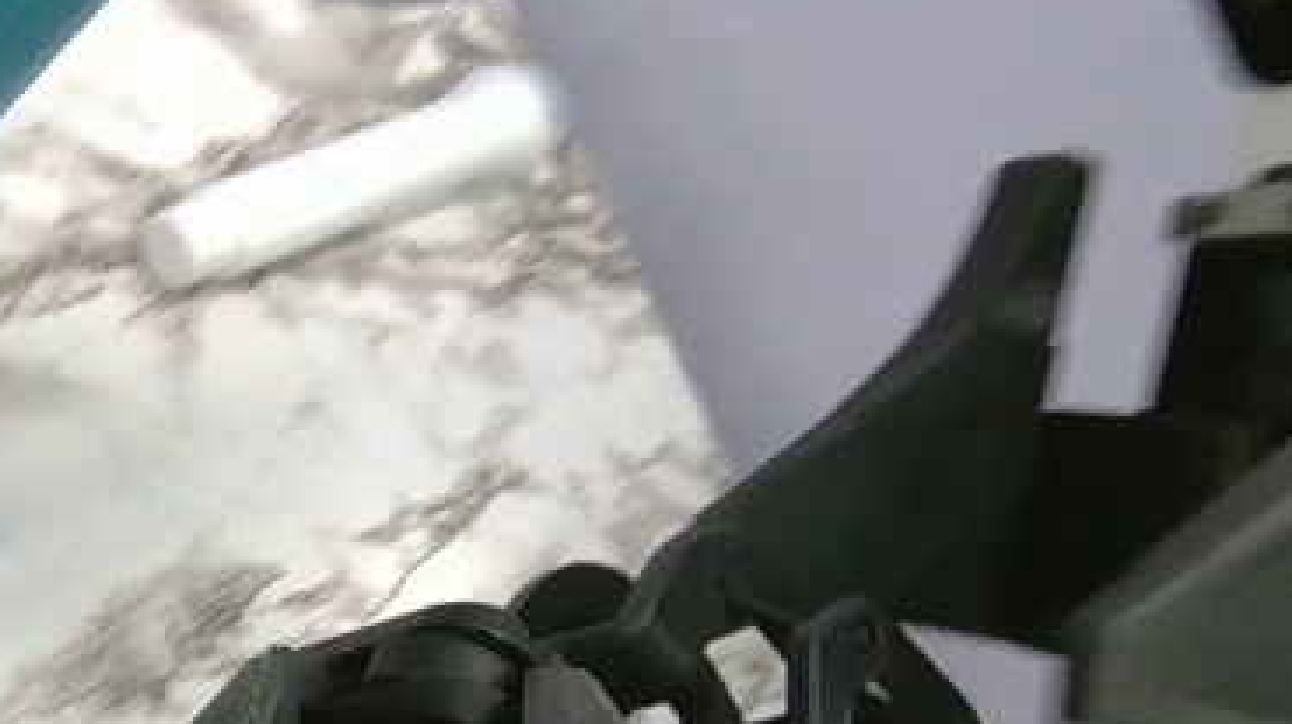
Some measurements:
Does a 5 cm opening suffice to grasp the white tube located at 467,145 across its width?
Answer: Yes
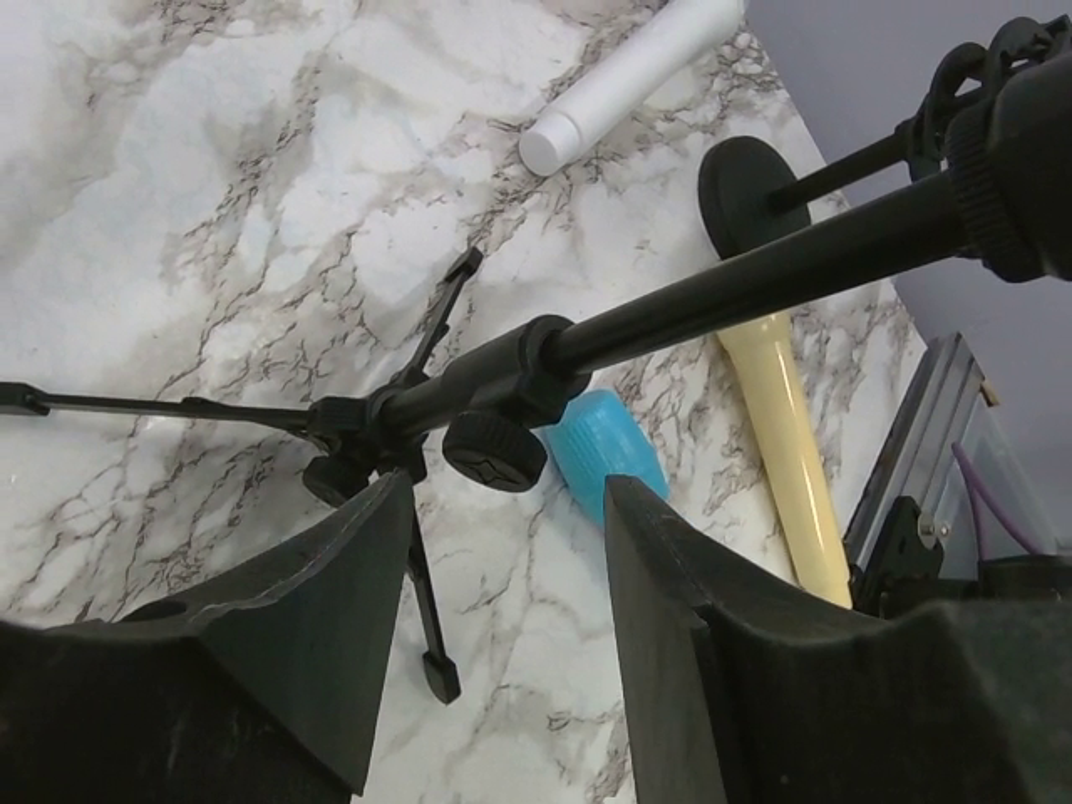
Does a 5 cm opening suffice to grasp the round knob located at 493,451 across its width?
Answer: Yes
